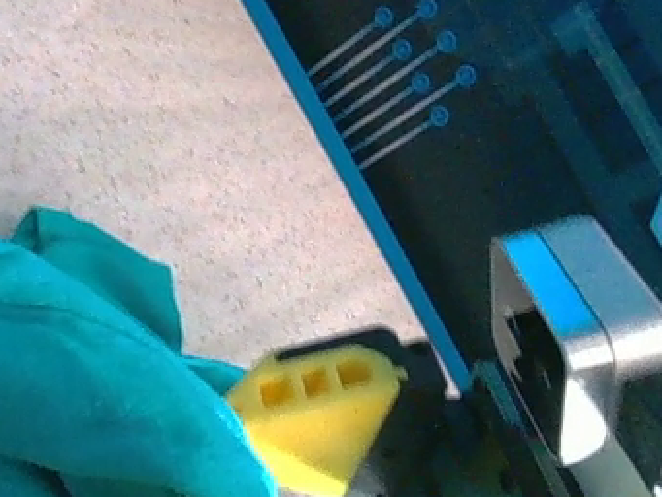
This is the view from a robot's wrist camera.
i need the depth for point [534, 212]
Answer: 71.0 cm
how much further is point [297, 253] than point [637, 307] from the cam
Answer: 43.3 cm
depth from camera for point [534, 391]
Answer: 17.5 cm
From the camera's point of view, is point [105, 33] or point [99, 235] farther away?
Answer: point [105, 33]
Give the depth of point [600, 428] relative to the camera.
Answer: 16.6 cm
